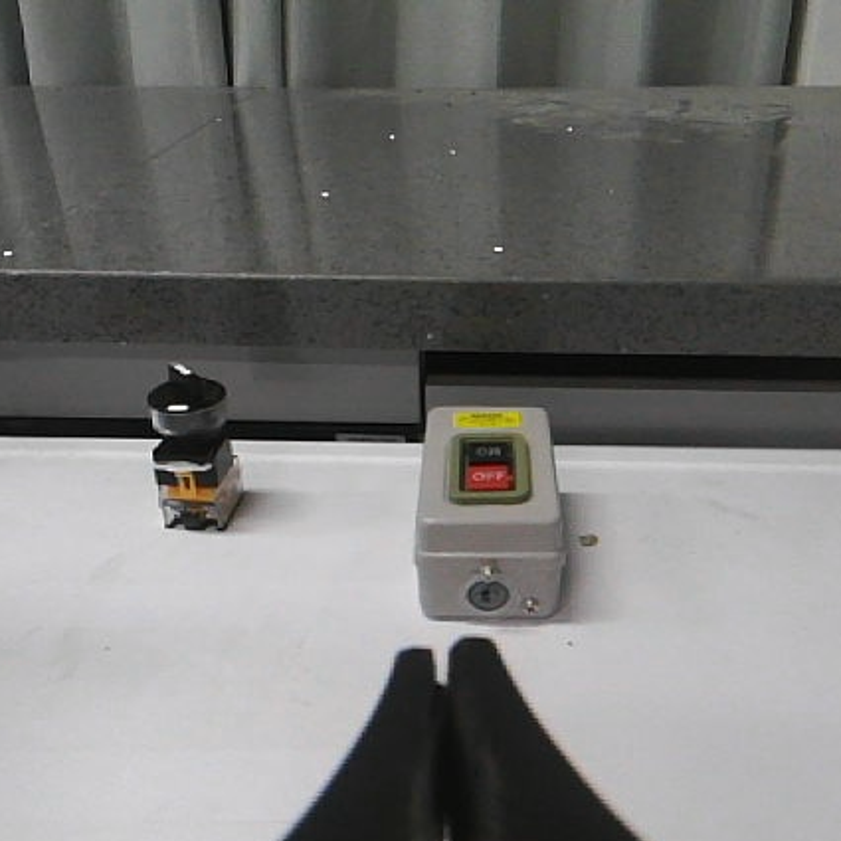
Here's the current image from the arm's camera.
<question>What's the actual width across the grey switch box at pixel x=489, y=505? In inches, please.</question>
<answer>2.2 in.</answer>
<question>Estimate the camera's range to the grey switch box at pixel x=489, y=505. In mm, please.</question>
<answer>382 mm.</answer>
